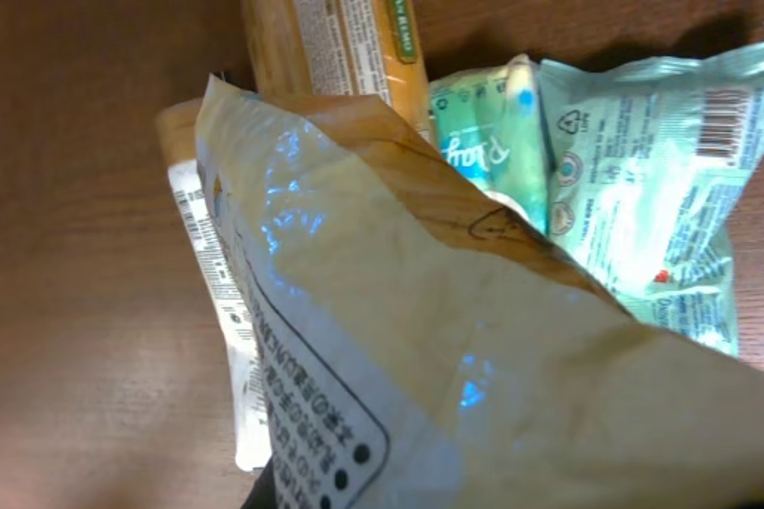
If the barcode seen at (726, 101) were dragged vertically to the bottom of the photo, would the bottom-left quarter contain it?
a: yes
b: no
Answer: b
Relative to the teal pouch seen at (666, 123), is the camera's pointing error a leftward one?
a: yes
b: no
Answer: a
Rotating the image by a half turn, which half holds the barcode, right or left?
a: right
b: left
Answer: b
